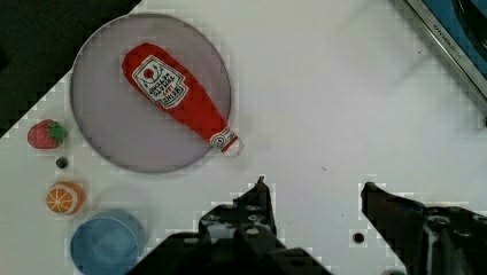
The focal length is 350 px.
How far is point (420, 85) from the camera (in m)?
0.550
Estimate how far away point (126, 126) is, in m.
0.529
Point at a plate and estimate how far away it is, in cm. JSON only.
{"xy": [108, 142], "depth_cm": 52.8}
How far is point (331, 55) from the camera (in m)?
0.546
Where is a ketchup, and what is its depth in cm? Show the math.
Location: (177, 99)
Endpoints: (172, 116), (200, 84)
Span in pixels = sqrt((200 - 172)^2 + (116 - 84)^2) = 43 px
Actual span ≈ 5.9 cm
Distance = focal length * actual span / span in pixels = 350 * 5.9 / 43 = 48.0 cm
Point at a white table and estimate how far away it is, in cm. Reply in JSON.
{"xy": [321, 103], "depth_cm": 54.4}
